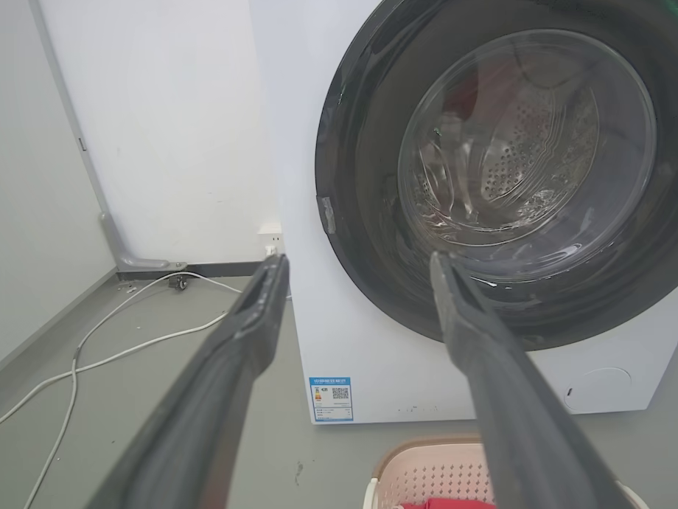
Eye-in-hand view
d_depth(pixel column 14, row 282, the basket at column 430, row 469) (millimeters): 389
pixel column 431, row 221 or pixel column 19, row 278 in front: pixel column 431, row 221
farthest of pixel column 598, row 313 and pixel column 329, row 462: pixel column 329, row 462
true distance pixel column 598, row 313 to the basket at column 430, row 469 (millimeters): 316
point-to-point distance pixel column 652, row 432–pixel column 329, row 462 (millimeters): 577
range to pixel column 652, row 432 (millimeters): 592
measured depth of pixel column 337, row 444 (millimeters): 670
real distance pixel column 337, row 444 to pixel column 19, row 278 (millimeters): 852
